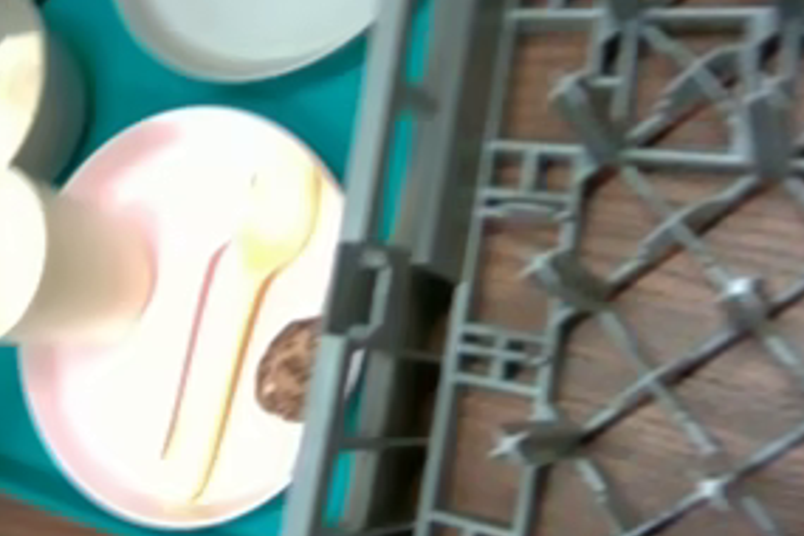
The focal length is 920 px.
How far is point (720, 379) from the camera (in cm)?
30.6
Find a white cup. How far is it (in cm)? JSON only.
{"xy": [35, 269], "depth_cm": 36.9}
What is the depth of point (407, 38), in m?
0.29
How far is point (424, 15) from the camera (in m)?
0.37
